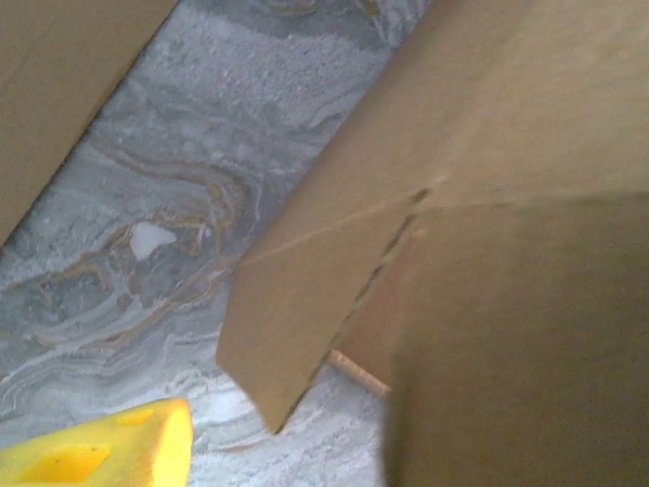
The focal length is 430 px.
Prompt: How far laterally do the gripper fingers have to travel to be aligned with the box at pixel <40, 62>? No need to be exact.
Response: It's 5in to the left.

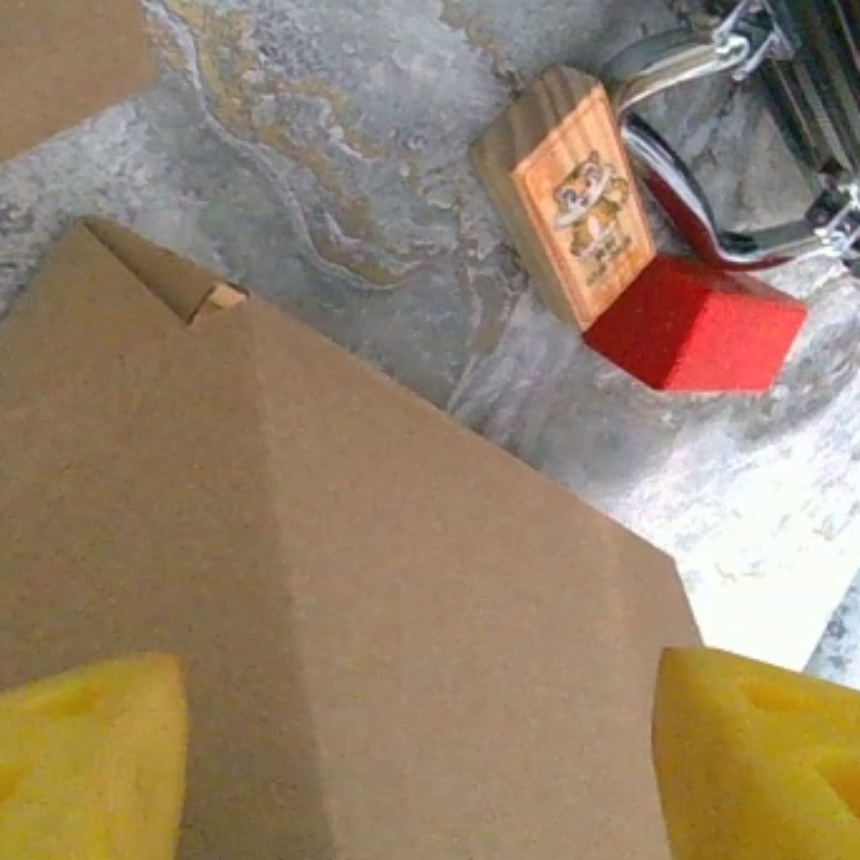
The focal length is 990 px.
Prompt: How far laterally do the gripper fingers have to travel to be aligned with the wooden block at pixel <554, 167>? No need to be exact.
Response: It's 1in to the right.

